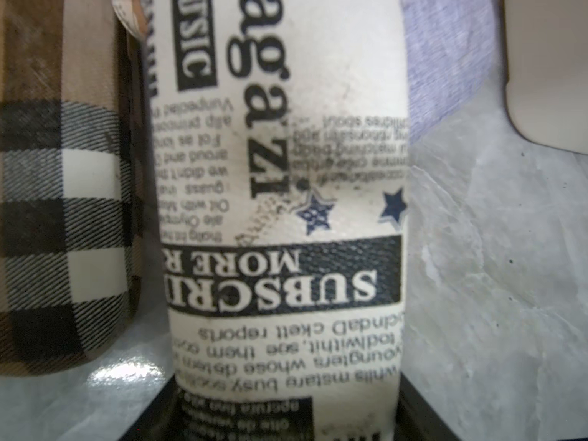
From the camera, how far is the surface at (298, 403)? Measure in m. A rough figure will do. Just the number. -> 0.06
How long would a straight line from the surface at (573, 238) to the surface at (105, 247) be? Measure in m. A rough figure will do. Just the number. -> 0.28
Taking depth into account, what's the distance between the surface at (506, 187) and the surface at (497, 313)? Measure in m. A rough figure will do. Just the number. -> 0.08
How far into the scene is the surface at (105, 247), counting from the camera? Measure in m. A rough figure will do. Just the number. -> 0.09
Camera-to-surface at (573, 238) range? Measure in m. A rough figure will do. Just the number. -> 0.19
